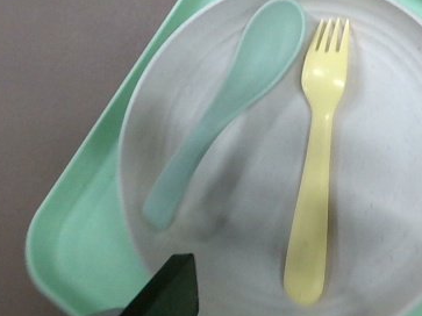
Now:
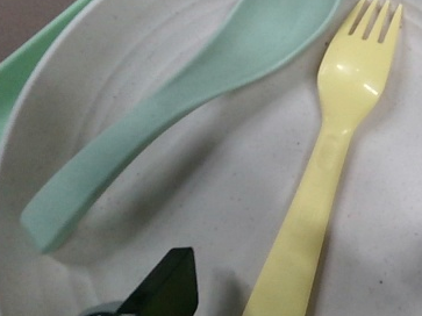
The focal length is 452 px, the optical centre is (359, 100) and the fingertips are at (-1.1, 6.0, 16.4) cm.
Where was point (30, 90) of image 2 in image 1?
[125, 132]
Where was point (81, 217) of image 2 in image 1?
[177, 206]
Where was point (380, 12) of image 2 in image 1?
[334, 28]
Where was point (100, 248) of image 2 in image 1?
[192, 223]
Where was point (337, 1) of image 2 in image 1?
[303, 30]
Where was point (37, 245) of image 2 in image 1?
[156, 227]
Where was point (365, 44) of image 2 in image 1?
[328, 55]
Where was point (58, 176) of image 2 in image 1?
[158, 182]
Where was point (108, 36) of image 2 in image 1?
[160, 88]
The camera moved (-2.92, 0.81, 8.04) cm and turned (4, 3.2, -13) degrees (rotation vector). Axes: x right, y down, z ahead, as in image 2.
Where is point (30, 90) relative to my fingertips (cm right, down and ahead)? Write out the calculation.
Match in image 1: (125, 132)
Lens distortion: small
Without the rotation = (125, 132) rotated by (-4, -3.2, 13) degrees = (86, 107)
Parallax in x = 86 - 30 = 56 px
Pixels from centre = 86 - 359 = -273 px
Depth = (focal length * move right - pixels from centre * move ahead) / parallax = (452 * (-2.92) - (-273) * 8.04) / 56 = (-1319.84 - (-2194.92)) / 56 = 875.08 / 56 = 15.6 cm
Right of the camera = (x - centre x) * depth / focal length = (30 - 359) * 15.6 / 452 = -11.4 cm
Down from the camera = (y - centre y) * depth / focal length = (90 - 100) * 15.6 / 452 = -0.3 cm
From the fingertips = (right, down, depth) - fingertips = (-11.4, -0.3, 15.6) - (-1.1, 6.0, 16.4) = (-10.3, -6.3, -0.8) cm
If I closed now, would that point be between the fingertips? no
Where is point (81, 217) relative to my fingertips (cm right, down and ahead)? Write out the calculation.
Match in image 1: (177, 206)
Lens distortion: small
Without the rotation = (177, 206) rotated by (-4, -3.2, 13) degrees = (120, 194)
Parallax in x = 120 - 81 = 39 px
Pixels from centre = 120 - 359 = -239 px
Depth = (focal length * move right - pixels from centre * move ahead) / parallax = (452 * (-2.92) - (-239) * 8.04) / 39 = (-1319.84 - (-1921.56)) / 39 = 601.72 / 39 = 15.4 cm
Right of the camera ~ -9.6 cm
Down from the camera ~ 4.1 cm
From the fingertips = (right, down, depth) - fingertips = (-9.6, 4.1, 15.4) - (-1.1, 6.0, 16.4) = (-8.5, -1.9, -1.0) cm
If I closed now, would that point be between the fingertips? no
